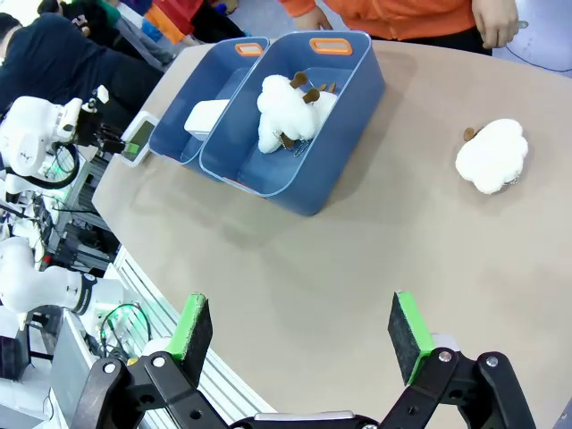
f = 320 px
Which is more close to camera, pixel (468, 292) or pixel (230, 231)?
Answer: pixel (468, 292)
In terms of distance to the camera, which is greater: the point located at (206, 116) or pixel (461, 85)?
Answer: the point located at (206, 116)
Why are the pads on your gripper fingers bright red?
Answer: They aren't red; the pads on my gripper fingers have bright green on them.
Camera distance of pixel (458, 321) (millimetres)?
Answer: roughly 308 mm
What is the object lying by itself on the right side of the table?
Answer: It is a fluffy white plush toy with a small brown part.
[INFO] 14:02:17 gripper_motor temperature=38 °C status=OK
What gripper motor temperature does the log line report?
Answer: The log line reports a gripper motor temperature of 38 °C.
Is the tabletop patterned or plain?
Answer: The tabletop is a plain beige with no obvious pattern.
